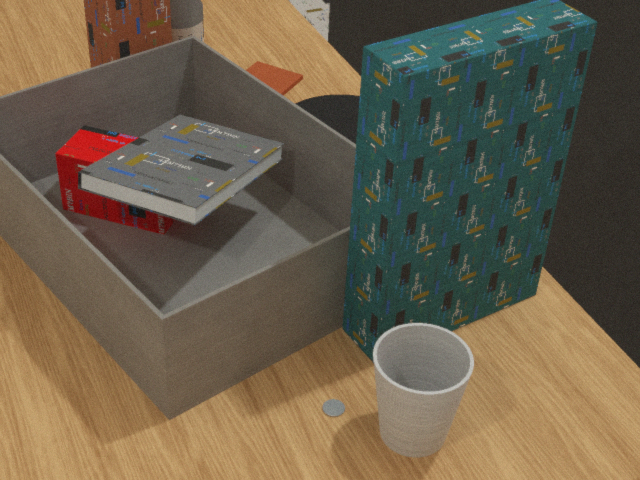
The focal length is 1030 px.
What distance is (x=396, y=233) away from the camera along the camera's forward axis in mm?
877

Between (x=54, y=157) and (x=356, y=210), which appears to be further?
(x=54, y=157)

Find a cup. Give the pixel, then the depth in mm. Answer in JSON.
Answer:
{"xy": [419, 370], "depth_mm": 902}

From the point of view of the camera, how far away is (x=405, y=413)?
33.05 inches

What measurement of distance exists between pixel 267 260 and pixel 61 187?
242 millimetres

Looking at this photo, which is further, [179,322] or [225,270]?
[225,270]

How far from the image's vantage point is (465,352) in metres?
0.86

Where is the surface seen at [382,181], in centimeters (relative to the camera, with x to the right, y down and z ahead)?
(5.2, -4.9, 85.4)

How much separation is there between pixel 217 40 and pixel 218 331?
2.280 feet

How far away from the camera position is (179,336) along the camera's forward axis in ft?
2.80

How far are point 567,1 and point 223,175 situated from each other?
693 millimetres

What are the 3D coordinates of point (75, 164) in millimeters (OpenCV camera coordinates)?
(-259, -80, 1088)

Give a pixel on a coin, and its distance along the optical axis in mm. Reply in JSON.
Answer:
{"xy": [333, 408], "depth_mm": 920}

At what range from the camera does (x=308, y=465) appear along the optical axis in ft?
2.85

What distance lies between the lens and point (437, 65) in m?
0.79

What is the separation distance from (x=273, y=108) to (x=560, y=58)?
37.1cm

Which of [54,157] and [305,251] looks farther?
[54,157]

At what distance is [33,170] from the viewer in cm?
116.6

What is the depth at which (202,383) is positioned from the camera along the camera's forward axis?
0.91 meters
